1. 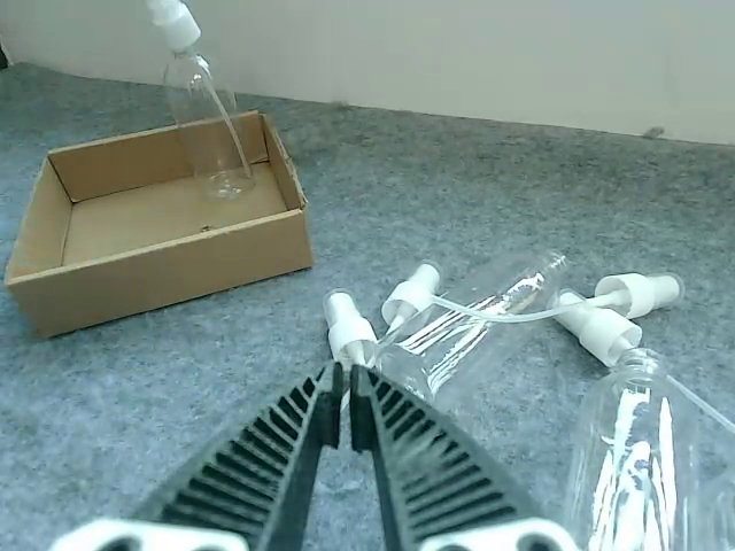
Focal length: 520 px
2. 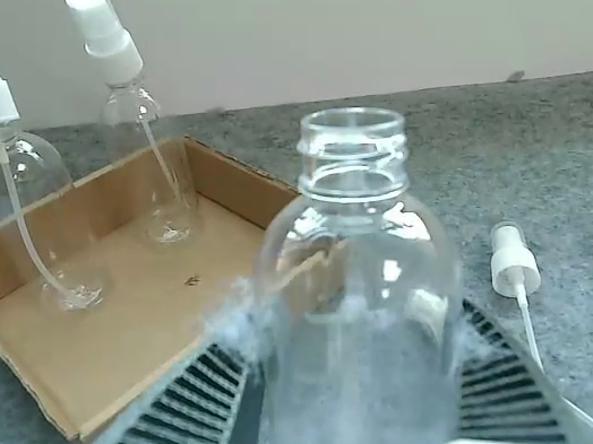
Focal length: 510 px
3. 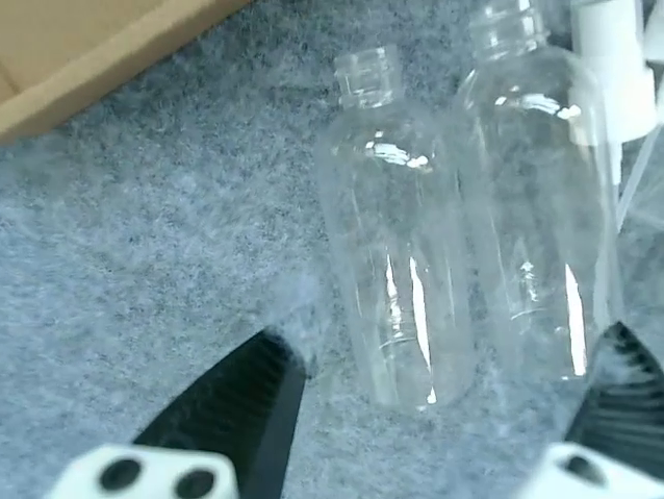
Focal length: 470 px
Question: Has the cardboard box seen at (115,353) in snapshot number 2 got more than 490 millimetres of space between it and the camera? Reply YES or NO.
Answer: NO

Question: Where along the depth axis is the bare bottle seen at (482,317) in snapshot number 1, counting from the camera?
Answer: The scene depth at the bare bottle seen at (482,317) in snapshot number 1 is 275 millimetres.

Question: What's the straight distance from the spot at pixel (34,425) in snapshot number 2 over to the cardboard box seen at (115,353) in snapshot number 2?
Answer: The 3D distance between the spot at pixel (34,425) in snapshot number 2 and the cardboard box seen at (115,353) in snapshot number 2 comes to 46 millimetres.

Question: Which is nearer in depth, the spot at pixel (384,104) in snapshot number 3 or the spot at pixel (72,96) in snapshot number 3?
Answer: Looking at the spot at pixel (384,104) in snapshot number 3 and the spot at pixel (72,96) in snapshot number 3, the camera sits closer to the spot at pixel (72,96) in snapshot number 3.

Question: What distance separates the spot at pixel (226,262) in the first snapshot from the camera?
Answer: The camera sees the spot at pixel (226,262) in the first snapshot at a depth of 292 millimetres.

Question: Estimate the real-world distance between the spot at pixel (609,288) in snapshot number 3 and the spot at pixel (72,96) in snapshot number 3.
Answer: The 3D distance between the spot at pixel (609,288) in snapshot number 3 and the spot at pixel (72,96) in snapshot number 3 comes to 194 millimetres.

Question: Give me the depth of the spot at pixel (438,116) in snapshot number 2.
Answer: From where the picture was taken, the spot at pixel (438,116) in snapshot number 2 is about 415 millimetres away.

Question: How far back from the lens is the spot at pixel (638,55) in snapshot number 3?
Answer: The spot at pixel (638,55) in snapshot number 3 has a depth from the camera of 142 millimetres.

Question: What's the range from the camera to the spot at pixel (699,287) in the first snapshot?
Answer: The depth of the spot at pixel (699,287) in the first snapshot is 281 millimetres.

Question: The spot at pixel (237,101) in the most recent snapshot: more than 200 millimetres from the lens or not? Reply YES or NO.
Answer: NO

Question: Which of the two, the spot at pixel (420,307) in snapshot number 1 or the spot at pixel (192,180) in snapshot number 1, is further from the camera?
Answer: Between the spot at pixel (420,307) in snapshot number 1 and the spot at pixel (192,180) in snapshot number 1, the more distant from the lens is the spot at pixel (192,180) in snapshot number 1.

